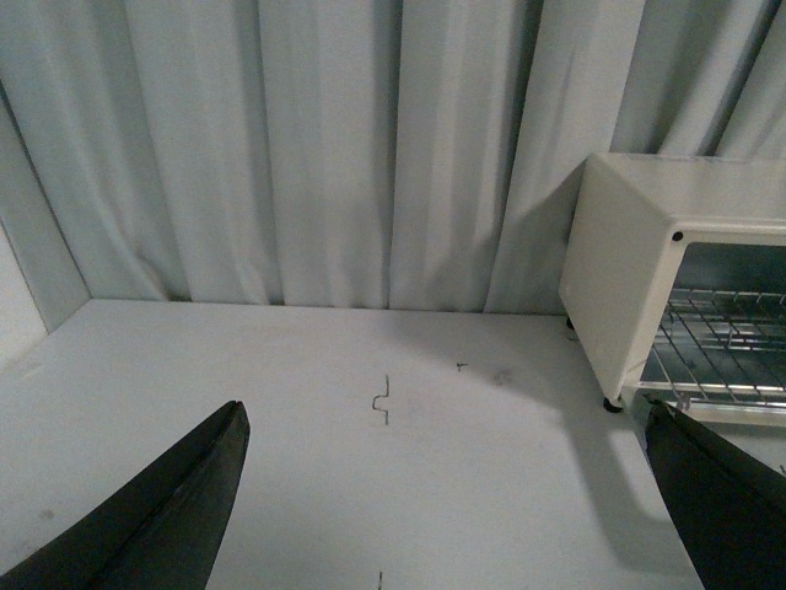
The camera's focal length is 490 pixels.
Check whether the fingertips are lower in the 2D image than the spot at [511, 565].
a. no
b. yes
a
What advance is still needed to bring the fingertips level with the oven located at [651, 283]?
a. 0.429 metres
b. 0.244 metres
b
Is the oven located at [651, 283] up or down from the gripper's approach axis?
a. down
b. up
a
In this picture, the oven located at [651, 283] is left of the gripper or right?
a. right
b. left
a
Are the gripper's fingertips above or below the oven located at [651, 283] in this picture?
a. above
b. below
b
